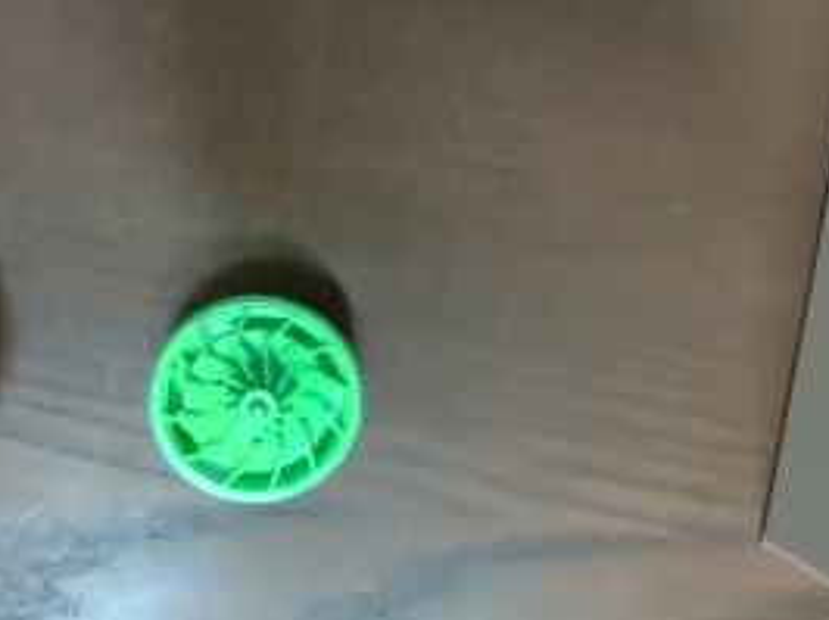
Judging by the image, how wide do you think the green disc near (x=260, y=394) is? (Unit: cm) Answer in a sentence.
The physical width of the green disc near (x=260, y=394) comes out to 5.1cm.

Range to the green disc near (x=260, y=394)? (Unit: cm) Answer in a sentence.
From where the picture was taken, the green disc near (x=260, y=394) is about 24.9cm away.

